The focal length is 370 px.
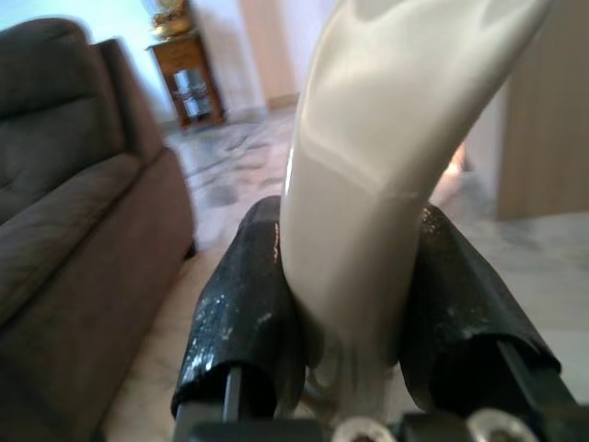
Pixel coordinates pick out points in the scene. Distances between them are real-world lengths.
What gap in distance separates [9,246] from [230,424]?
0.91 m

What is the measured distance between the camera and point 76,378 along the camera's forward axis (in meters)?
0.83

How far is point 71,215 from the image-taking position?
0.86 meters

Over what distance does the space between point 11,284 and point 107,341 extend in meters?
0.25

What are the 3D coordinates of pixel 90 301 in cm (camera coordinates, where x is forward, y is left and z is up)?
(85.8, 47.3, -19.9)

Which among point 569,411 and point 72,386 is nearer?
point 569,411

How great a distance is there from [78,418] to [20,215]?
484 mm

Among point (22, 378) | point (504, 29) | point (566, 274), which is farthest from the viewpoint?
point (566, 274)

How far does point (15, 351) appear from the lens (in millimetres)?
766

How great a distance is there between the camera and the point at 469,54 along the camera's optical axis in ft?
0.25

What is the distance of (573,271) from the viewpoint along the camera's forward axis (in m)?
1.05

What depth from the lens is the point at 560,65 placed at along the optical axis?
985 millimetres

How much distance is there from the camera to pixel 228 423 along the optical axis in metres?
0.09

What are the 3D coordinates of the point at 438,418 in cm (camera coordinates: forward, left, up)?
(8.8, -3.4, -4.8)

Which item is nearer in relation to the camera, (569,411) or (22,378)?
(569,411)

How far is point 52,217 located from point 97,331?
283mm

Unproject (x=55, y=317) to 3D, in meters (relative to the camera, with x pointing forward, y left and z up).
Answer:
(0.799, 0.515, -0.219)

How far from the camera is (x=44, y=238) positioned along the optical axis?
802 millimetres

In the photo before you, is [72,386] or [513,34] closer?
[513,34]

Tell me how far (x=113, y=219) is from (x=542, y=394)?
1018 mm

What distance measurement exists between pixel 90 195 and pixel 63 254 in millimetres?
172

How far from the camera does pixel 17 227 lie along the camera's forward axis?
2.695ft

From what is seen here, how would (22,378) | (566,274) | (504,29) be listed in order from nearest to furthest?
(504,29) < (22,378) < (566,274)
